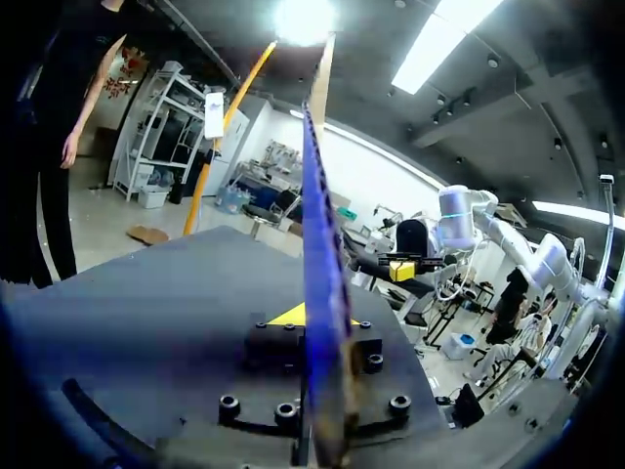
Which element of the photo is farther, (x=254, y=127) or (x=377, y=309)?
(x=254, y=127)

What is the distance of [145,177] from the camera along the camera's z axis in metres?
2.025

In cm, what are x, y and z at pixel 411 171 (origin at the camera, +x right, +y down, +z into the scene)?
(247.5, -147.7, 470.1)

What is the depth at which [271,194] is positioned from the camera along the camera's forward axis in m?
4.358

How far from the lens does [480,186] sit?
4338mm

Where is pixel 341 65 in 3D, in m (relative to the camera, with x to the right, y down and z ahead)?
(0.462, -2.804, 2.702)

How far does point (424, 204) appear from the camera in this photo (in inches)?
189.37

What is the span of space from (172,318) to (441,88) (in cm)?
366.6

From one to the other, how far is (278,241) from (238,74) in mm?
3936

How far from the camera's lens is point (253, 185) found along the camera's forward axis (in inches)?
172.77

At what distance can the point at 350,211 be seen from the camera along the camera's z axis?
464.0 cm

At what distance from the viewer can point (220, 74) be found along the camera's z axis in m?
3.224

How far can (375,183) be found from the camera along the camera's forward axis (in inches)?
188.70

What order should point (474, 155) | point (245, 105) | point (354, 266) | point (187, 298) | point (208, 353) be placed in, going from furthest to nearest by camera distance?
point (245, 105)
point (474, 155)
point (354, 266)
point (187, 298)
point (208, 353)

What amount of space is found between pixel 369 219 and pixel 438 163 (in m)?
2.379

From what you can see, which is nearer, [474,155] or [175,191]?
[175,191]

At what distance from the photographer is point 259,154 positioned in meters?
4.773

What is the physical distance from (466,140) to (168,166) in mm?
5349

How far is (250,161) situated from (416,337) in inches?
183.41

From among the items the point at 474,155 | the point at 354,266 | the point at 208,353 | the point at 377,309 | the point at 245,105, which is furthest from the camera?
the point at 245,105

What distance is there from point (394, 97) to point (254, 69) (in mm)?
3353

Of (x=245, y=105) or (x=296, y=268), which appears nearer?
(x=296, y=268)

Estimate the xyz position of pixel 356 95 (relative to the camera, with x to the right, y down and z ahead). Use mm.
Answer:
(878, -2769, 3548)
